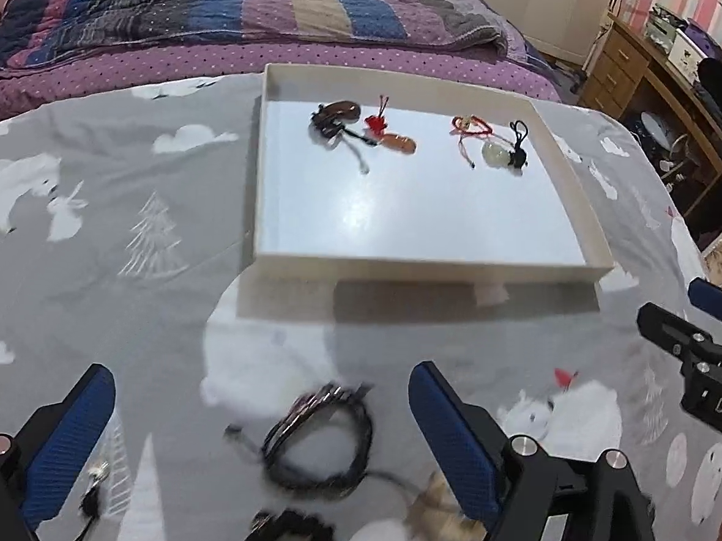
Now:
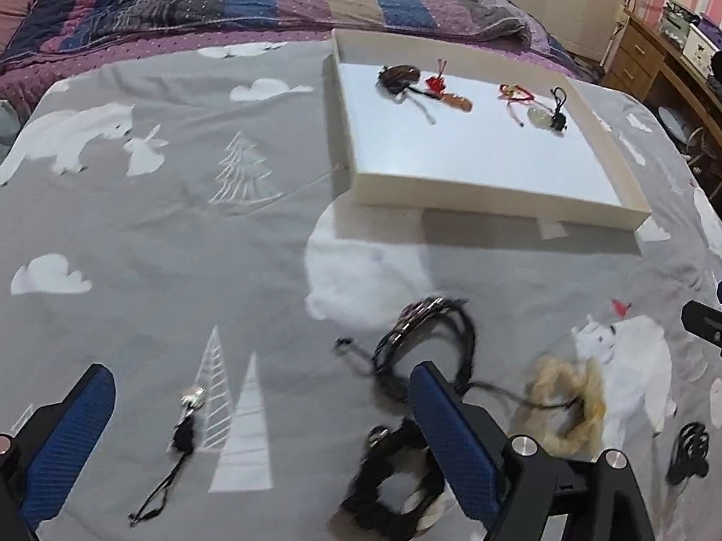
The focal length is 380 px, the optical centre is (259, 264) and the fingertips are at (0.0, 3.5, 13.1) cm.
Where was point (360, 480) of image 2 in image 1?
out of view
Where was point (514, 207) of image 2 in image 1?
[443, 275]
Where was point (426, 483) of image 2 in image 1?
out of view
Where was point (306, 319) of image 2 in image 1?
[199, 404]
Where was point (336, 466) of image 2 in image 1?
out of view
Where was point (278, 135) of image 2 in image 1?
[193, 195]
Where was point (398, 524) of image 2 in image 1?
out of view
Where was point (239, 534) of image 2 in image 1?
out of view
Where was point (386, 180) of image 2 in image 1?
[286, 259]
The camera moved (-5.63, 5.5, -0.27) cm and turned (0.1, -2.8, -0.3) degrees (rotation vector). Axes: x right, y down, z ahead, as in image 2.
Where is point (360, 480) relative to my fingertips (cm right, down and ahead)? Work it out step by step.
Match in image 1: out of view, so can't triangulate
Depth by eye ≈ 16.7 cm
Right of the camera ≈ 5.2 cm
Down from the camera ≈ 11.1 cm
From the fingertips = (right, down, depth) − fingertips = (5.2, 11.1, 16.7) − (0.0, 3.5, 13.1) = (5.2, 7.6, 3.6) cm
Between the fingers? no
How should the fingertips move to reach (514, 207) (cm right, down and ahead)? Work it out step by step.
Match in image 1: (443, 275)
Lens distortion: too large to triangulate
Depth by eye ≈ 24.9 cm
Right of the camera ≈ 20.2 cm
Down from the camera ≈ -4.5 cm
From the fingertips = (right, down, depth) − fingertips = (20.2, -4.5, 24.9) − (0.0, 3.5, 13.1) = (20.2, -8.0, 11.8) cm
Between the fingers? no
